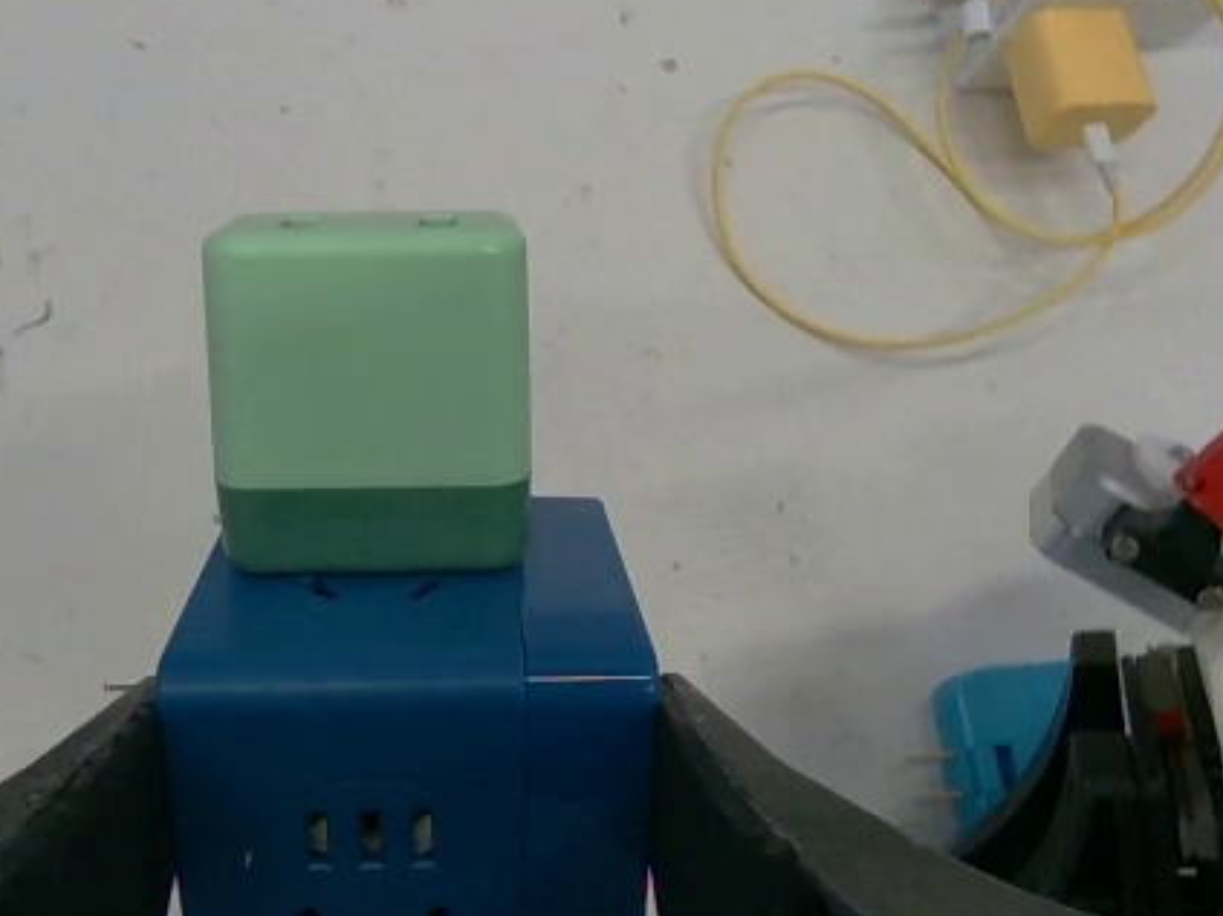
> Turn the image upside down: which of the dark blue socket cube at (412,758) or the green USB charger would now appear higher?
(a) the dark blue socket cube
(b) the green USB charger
a
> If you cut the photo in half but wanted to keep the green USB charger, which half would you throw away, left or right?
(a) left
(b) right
b
